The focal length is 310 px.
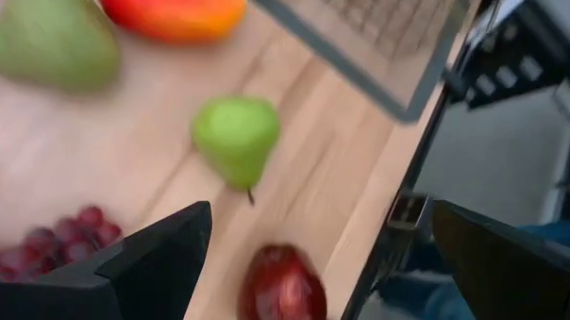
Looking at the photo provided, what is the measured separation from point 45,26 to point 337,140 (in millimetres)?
276

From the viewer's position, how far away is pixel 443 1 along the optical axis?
0.458 metres

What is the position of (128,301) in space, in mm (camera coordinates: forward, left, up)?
(63, 32, -29)

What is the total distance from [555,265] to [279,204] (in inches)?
10.65

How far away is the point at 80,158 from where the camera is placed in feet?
0.852

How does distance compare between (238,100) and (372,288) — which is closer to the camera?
(238,100)

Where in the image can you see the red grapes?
(53,243)

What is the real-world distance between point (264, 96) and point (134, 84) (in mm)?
126

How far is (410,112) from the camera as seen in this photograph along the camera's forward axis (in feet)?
1.336

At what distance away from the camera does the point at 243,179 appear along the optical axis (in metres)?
0.279

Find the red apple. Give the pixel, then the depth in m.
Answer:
(282,290), 0.240 m

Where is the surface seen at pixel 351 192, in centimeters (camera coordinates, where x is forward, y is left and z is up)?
(35.7, -7.8, -3.8)

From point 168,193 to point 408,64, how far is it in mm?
347

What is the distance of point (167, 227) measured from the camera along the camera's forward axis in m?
0.082

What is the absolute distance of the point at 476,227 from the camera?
0.265 ft

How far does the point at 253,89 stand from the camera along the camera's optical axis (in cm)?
32.6

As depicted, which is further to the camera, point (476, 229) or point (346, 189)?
point (346, 189)

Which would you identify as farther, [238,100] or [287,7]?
[287,7]

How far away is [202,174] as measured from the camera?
29.6 centimetres
